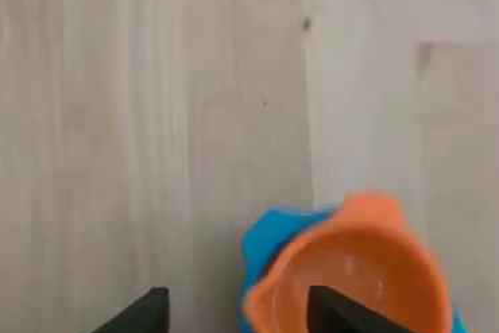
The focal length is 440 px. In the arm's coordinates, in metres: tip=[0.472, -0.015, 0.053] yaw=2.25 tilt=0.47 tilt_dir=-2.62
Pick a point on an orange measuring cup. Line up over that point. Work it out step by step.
Orange measuring cup: pixel (359, 254)
Where the gripper would land: (213, 295)
Gap right in the picture ≈ 0.041 m
Gap up in the picture ≈ 0.014 m
Picture right, in the arm's axes = (cos(yaw), sin(yaw)) = (cos(2.25), sin(2.25)) = (-0.628, 0.778)
Picture up, in the arm's axes = (-sin(yaw), cos(yaw)) = (-0.778, -0.628)
Move = gap right × picture right + gap up × picture up = 0.041 × (-0.628, 0.778) + 0.014 × (-0.778, -0.628) = (-0.037, 0.023) m
Goal = tip + move = (0.472, -0.015) + (-0.037, 0.023) = (0.435, 0.008) m
Length of the move = √((-0.037)² + 0.023²) = 0.044 m
Lined up before moving (within 0.02 m)? 0.044 ≥ 0.02, so no
